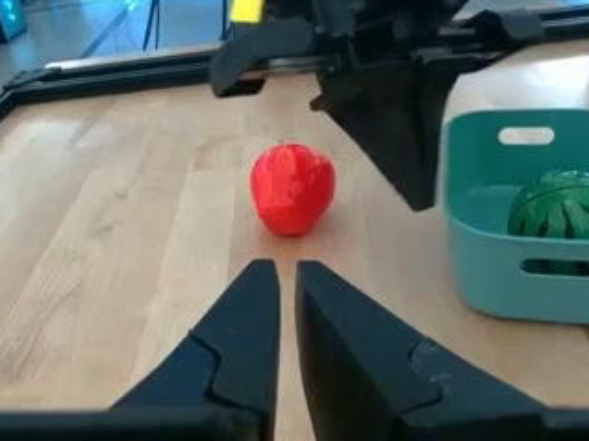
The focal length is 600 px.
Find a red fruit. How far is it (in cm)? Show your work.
Pixel: (293, 175)
Opposite edges: (292, 145), (292, 234)
Span in pixels = 234 - 145 = 89 px
Physical span ~ 6.2 cm
Distance from the camera = focal length * physical span / span in pixels = 600 * 6.2 / 89 = 41.8 cm
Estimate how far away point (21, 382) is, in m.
0.33
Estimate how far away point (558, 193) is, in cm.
32.0
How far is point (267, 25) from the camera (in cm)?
27.1
